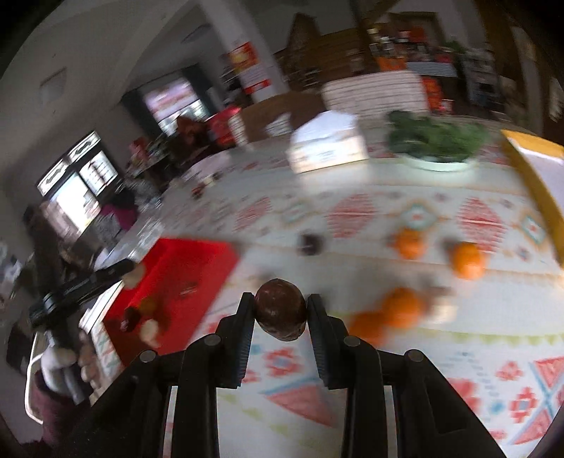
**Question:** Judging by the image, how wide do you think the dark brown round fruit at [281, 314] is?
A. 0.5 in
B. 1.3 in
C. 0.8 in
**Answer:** B. 1.3 in

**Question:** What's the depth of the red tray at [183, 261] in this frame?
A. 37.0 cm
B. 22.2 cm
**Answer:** A. 37.0 cm

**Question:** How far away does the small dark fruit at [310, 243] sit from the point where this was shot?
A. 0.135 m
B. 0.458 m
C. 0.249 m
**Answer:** C. 0.249 m

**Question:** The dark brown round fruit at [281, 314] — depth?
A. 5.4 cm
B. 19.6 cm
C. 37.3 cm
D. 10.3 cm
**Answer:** D. 10.3 cm

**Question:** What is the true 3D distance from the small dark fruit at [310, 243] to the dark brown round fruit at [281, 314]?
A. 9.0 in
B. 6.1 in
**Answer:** B. 6.1 in

